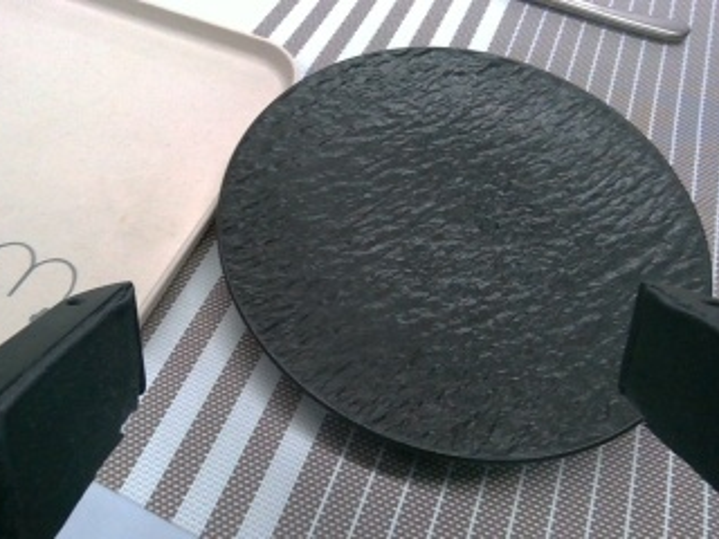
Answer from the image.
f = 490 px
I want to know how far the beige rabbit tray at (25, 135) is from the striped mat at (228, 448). They're about 7.7 inches apart.
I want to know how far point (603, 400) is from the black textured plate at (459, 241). They're about 3.2 inches apart.
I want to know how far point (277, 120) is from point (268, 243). They're about 2.7 inches apart.
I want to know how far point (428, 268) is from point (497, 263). They're about 1.2 inches apart.
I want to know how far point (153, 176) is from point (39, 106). They're about 3.3 inches apart.
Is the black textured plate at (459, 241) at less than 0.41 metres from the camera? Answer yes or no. Yes
